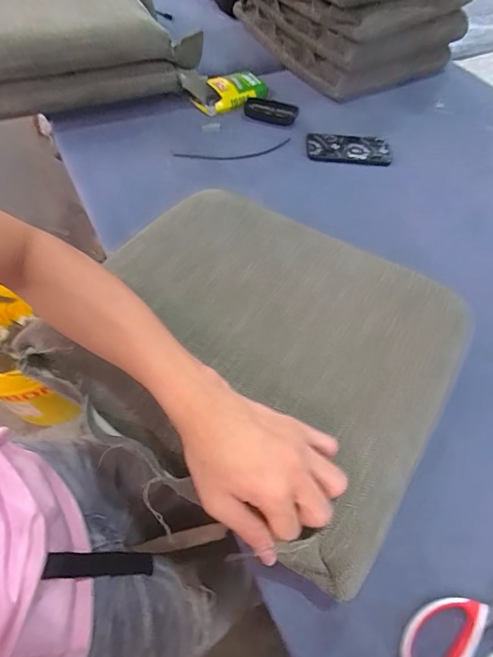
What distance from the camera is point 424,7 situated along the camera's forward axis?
0.79 meters

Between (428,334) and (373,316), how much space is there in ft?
0.22

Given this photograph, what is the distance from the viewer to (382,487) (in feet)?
1.17

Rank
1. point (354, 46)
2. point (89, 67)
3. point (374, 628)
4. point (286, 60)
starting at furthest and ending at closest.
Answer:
1. point (286, 60)
2. point (354, 46)
3. point (89, 67)
4. point (374, 628)

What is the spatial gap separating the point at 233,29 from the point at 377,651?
1.27m

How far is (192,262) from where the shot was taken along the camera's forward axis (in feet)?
1.67

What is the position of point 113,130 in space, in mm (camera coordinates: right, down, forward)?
(-248, -371, 746)

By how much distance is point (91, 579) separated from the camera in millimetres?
426

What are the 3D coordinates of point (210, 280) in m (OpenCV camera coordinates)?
(-0.045, -0.059, 0.492)

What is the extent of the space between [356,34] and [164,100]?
0.39 metres

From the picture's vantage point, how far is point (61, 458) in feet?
1.63

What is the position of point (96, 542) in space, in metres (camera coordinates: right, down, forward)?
(-0.168, 0.240, 0.446)

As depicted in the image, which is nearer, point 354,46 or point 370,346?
point 370,346

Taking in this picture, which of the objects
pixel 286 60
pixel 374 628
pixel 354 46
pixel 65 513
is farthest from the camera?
pixel 286 60

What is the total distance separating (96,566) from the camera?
1.407 feet

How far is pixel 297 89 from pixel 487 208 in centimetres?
48.6

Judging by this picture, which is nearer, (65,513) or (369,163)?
(65,513)

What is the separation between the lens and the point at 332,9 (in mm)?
733

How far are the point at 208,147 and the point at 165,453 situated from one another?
1.898 feet

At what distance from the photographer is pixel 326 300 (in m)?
0.48

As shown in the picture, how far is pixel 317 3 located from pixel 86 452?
0.88 meters

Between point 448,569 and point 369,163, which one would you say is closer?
point 448,569

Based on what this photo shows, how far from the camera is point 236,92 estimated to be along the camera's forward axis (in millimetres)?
802
